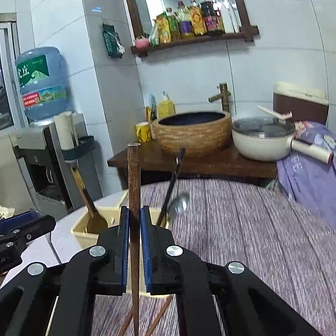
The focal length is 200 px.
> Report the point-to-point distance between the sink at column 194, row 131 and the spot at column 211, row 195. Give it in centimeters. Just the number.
30.2
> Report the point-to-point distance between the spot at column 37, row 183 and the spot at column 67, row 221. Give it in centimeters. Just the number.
69.1
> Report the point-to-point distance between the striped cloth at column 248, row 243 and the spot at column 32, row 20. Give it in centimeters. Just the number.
160.7
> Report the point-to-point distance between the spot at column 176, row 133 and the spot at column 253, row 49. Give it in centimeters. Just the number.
66.9
